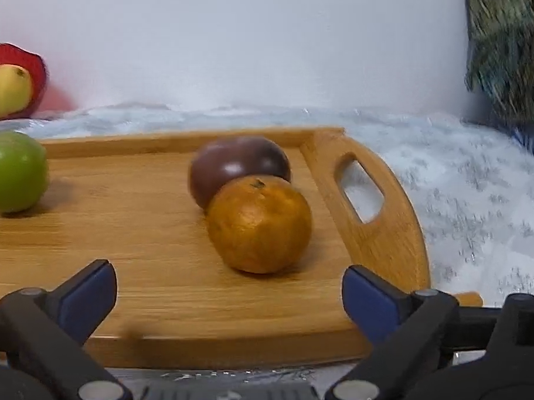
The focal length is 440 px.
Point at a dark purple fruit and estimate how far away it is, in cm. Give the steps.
Location: (235, 163)
Endpoints: (189, 182), (281, 150)
Size in the image = sqrt((281 - 189)^2 + (182 - 150)^2) = 97 px
Real size ≈ 6.1 cm
Distance = focal length * real size / size in the image = 440 * 6.1 / 97 = 27.7 cm
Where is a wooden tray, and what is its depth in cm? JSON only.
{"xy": [148, 305], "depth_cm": 20.6}
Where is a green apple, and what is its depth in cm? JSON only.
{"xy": [8, 171], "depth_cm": 26.6}
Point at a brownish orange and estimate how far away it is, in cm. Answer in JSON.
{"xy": [259, 225], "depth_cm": 20.7}
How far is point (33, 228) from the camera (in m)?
0.28
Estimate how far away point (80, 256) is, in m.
0.24
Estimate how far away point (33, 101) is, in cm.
58.2
